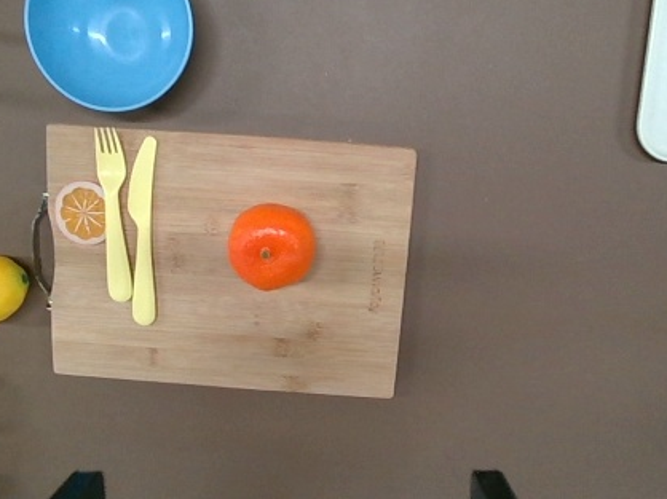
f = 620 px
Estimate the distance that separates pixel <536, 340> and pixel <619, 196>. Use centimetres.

Approximately 15.4 cm.

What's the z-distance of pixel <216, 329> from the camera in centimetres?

Close to 57.9 cm.

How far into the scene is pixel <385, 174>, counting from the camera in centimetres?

Somewhere near 54.8 cm.

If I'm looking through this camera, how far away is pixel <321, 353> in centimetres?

The depth is 58.4 cm.

